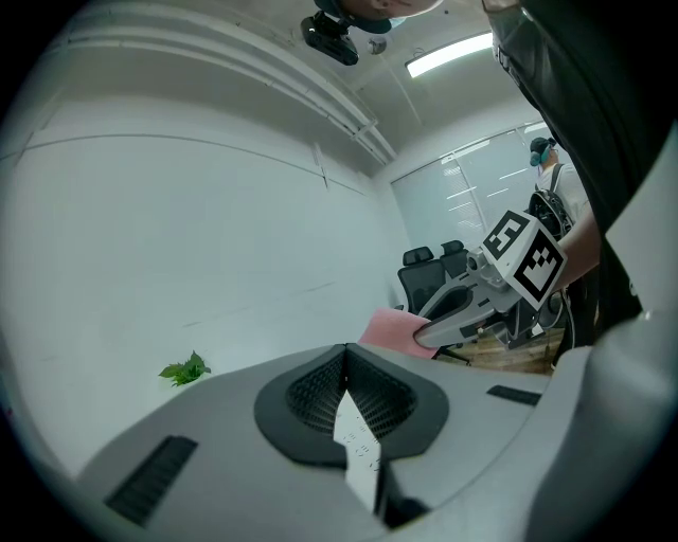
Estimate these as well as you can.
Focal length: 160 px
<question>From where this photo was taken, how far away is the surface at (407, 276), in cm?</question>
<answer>I'd say 175.2 centimeters.</answer>
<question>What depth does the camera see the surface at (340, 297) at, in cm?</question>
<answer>Somewhere near 127.9 centimeters.</answer>
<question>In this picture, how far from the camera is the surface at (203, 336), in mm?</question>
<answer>Somewhere near 558 millimeters.</answer>
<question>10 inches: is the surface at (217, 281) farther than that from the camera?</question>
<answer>yep</answer>
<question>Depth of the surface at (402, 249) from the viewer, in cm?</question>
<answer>The surface at (402, 249) sits about 249.4 centimeters away.</answer>
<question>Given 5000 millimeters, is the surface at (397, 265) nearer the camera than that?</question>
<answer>yep</answer>
